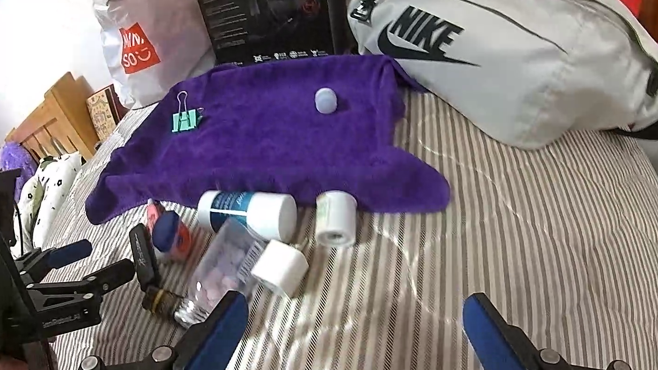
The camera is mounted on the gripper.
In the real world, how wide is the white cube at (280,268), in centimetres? 3.3 centimetres
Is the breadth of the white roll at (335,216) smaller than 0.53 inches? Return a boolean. False
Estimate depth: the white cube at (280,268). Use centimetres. 17.8 centimetres
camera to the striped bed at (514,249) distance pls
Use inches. 7.6 inches
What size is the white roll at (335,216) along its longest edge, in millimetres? 39 millimetres
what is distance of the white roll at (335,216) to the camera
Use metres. 0.195 metres
